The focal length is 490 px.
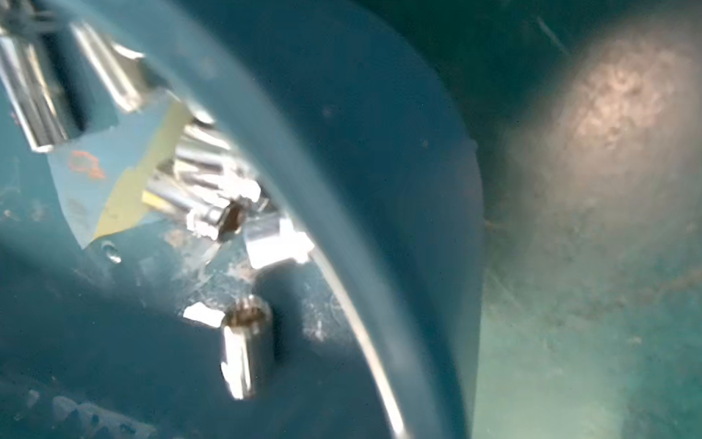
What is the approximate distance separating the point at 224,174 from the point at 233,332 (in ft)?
0.161

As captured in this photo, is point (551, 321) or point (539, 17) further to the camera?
point (551, 321)

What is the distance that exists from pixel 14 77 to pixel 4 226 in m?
0.076

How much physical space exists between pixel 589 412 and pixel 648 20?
14.0 centimetres

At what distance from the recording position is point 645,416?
0.160m

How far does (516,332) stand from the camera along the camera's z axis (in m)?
0.158

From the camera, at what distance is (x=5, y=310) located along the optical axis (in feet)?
0.672

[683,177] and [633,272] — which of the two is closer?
[683,177]

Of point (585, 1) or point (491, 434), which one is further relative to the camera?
point (491, 434)

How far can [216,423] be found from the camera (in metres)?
0.178

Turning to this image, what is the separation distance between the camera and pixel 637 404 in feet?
0.514

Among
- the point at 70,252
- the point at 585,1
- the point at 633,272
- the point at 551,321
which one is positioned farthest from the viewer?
the point at 70,252

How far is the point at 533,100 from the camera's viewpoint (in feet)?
0.326

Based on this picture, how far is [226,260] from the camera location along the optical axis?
16.4 cm

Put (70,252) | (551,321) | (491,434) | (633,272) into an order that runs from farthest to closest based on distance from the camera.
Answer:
(491,434), (70,252), (551,321), (633,272)

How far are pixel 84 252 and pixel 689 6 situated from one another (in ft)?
0.617

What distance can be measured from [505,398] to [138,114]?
15.8 cm

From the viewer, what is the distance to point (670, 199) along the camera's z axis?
0.101 meters

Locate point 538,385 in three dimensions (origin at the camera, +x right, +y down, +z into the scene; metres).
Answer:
(0.070, 0.058, 0.175)

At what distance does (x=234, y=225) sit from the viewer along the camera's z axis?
15.2cm

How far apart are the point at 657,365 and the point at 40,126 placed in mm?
187

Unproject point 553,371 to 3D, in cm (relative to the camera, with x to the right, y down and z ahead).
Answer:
(7.1, 5.0, 16.4)

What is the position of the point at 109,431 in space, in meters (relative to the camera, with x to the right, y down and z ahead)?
(-0.085, 0.071, 0.189)
